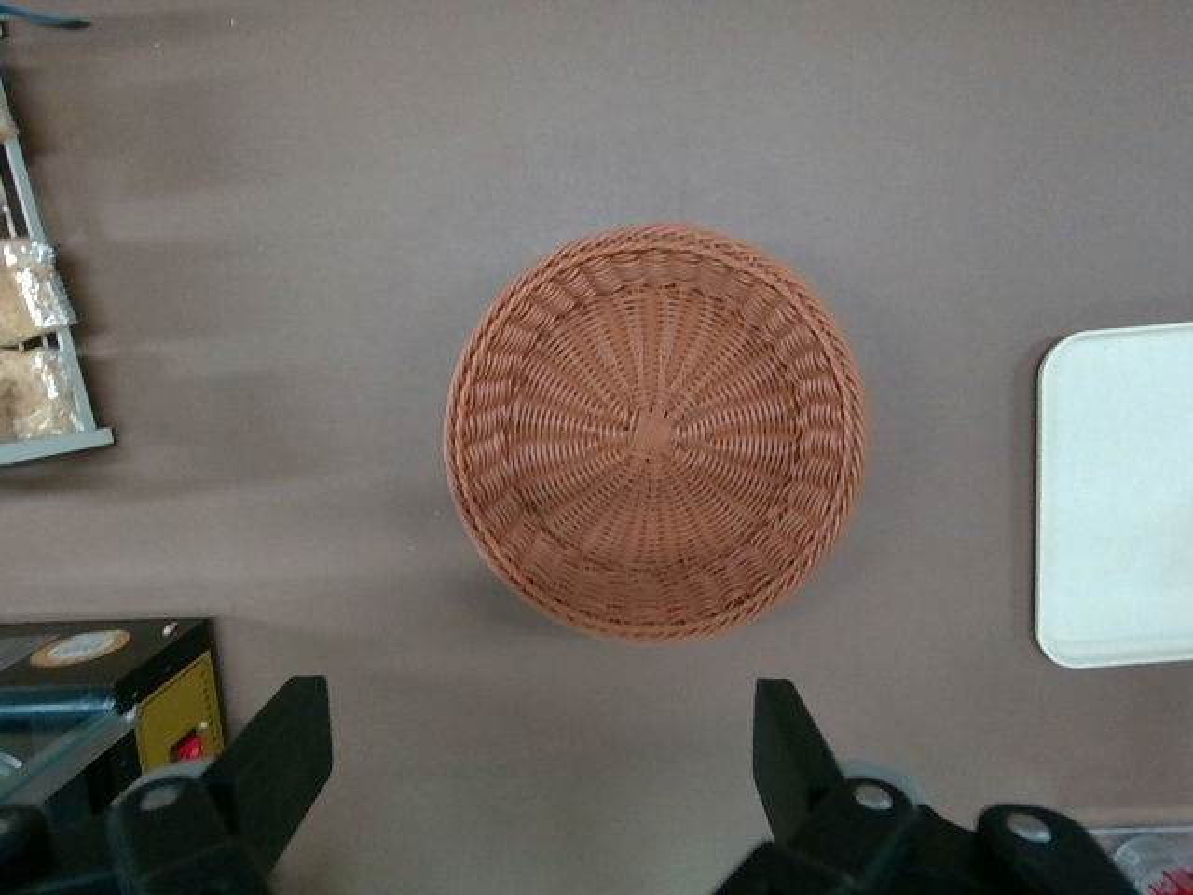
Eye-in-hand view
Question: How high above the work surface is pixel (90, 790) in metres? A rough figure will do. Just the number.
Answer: 0.14

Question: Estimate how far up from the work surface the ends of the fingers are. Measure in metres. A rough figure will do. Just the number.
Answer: 0.40

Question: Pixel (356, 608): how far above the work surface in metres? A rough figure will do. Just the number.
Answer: 0.00

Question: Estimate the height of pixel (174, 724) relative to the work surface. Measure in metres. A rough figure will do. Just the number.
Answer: 0.07

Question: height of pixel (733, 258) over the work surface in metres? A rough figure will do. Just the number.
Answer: 0.06

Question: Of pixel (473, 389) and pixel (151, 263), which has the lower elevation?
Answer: pixel (151, 263)

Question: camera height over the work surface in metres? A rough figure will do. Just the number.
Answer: 0.55

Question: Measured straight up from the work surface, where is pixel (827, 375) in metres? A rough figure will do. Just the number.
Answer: 0.05

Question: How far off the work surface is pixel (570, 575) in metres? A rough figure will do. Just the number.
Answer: 0.03

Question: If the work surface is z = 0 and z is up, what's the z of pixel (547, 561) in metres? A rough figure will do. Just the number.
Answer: 0.03

